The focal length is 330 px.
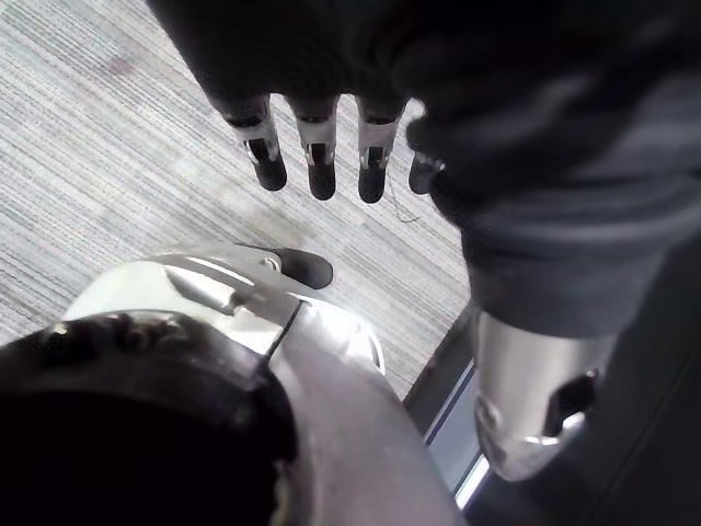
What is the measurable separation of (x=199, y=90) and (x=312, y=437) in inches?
23.29

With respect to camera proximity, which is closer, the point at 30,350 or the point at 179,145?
the point at 30,350

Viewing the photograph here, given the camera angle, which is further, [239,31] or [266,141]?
[266,141]

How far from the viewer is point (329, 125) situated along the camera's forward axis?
0.452 feet

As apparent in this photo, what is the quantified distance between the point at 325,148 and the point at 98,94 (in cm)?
56.4

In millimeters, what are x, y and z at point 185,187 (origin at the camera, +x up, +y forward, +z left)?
(135, 534, 280)

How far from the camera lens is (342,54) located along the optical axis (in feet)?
0.230

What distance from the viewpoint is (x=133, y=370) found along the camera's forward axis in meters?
0.109

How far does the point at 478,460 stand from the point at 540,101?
1.808 feet

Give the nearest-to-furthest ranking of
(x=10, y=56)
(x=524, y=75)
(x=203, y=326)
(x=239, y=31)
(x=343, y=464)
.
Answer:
(x=524, y=75), (x=239, y=31), (x=343, y=464), (x=203, y=326), (x=10, y=56)

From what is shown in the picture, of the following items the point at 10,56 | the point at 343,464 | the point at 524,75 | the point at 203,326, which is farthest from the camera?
the point at 10,56

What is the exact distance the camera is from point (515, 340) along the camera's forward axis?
0.249 feet

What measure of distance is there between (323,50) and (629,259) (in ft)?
0.239

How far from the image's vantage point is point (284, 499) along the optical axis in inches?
3.61

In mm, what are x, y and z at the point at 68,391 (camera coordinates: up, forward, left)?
(-36, 98, 87)

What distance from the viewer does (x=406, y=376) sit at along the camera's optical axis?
598 mm

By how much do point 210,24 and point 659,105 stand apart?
0.272ft

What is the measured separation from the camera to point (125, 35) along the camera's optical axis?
510 mm

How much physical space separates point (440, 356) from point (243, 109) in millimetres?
563

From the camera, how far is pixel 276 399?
0.118 meters

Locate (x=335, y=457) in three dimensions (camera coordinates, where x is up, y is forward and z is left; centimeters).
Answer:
(-6.0, 10.7, 0.8)

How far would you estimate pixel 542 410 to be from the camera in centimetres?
8.3

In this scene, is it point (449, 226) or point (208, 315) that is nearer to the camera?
point (208, 315)
